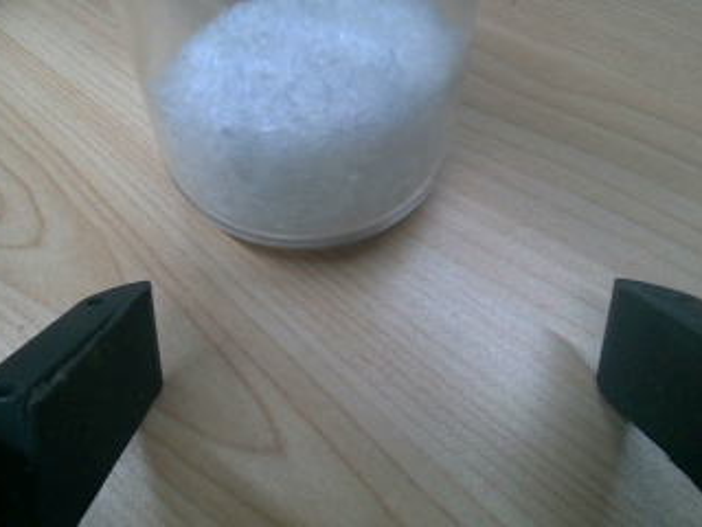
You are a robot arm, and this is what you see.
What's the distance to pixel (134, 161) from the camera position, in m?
Pixel (134, 161) sits about 0.147 m away.
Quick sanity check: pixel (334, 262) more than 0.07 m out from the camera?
yes
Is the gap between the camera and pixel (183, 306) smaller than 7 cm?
no
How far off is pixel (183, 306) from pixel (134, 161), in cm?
That's roughly 5.5 cm.
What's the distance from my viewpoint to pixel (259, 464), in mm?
It's roughly 107 mm from the lens.
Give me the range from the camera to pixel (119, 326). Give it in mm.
76 mm or so.
